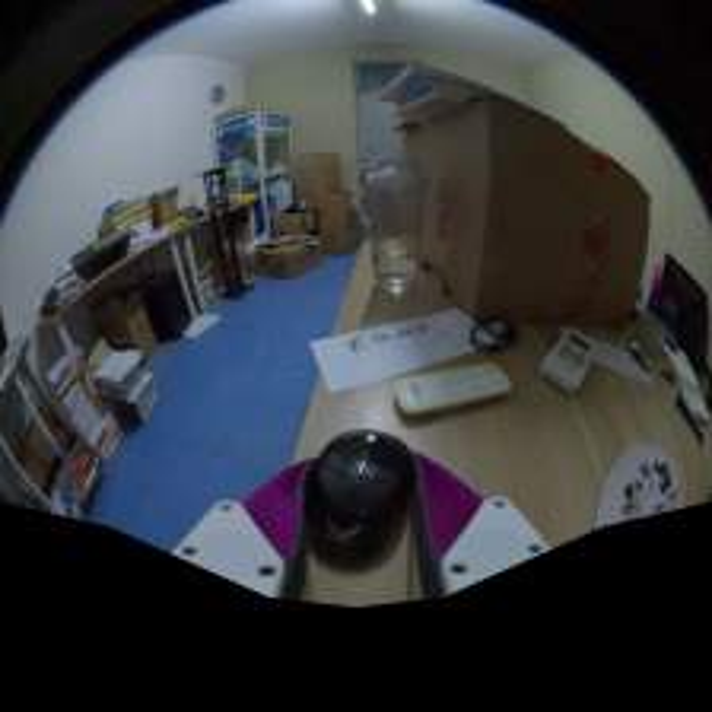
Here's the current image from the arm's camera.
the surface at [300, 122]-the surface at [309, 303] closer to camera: surface at [309, 303]
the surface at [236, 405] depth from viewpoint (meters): 1.26
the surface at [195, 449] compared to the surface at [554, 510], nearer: surface at [554, 510]
